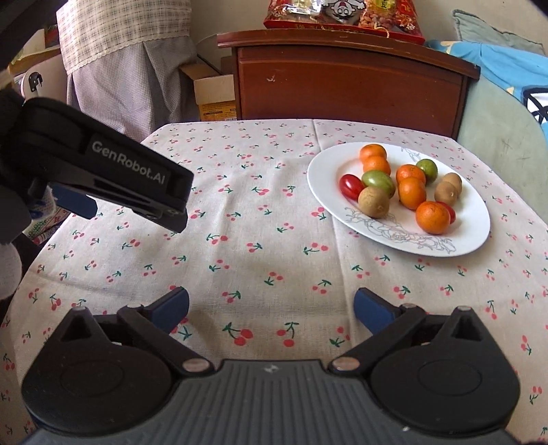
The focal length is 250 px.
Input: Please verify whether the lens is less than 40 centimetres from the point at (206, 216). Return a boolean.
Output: true
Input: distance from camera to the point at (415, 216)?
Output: I'd estimate 19.2 centimetres.
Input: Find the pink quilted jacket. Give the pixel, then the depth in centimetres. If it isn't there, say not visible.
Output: not visible
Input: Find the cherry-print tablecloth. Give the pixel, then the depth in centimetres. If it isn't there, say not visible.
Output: (260, 219), 22.1 centimetres
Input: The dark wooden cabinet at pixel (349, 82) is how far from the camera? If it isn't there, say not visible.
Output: Approximately 38.0 centimetres.
